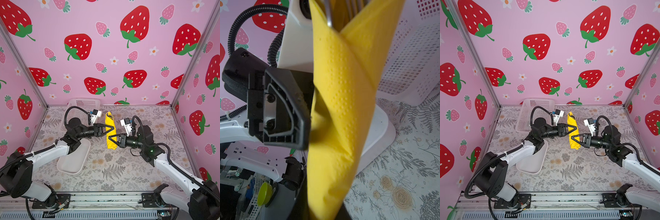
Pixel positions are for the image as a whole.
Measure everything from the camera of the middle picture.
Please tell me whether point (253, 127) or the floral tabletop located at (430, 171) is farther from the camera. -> The more distant is the floral tabletop located at (430, 171).
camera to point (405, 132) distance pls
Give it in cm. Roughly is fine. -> I'd estimate 34 cm.
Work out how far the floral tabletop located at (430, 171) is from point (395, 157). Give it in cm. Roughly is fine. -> Looks like 7 cm.
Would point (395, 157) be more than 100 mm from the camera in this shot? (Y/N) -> Y.
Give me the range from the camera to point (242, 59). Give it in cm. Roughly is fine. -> 16 cm, roughly.
